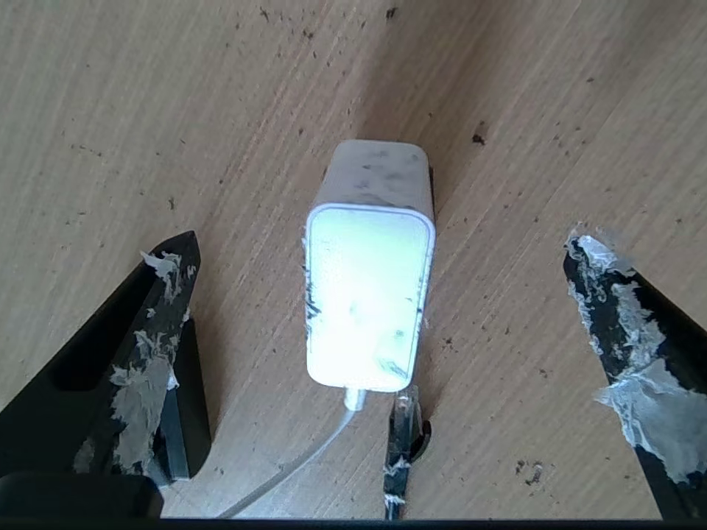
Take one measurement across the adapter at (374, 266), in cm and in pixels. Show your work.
Real span ≈ 2.8 cm
Edges: (305, 260), (429, 271)
Span in pixels = √((429 − 305)² + (271 − 260)²) = 124 px
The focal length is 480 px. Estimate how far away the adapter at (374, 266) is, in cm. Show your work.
Depth = focal length × real span / span in pixels = 480 × 2.8 / 124 = 10.8 cm
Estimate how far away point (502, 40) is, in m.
0.146
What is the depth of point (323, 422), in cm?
18.8
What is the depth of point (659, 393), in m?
0.082
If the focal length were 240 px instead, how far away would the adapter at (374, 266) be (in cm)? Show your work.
Depth = focal length × real span / span in pixels = 240 × 2.8 / 124 = 5.4 cm
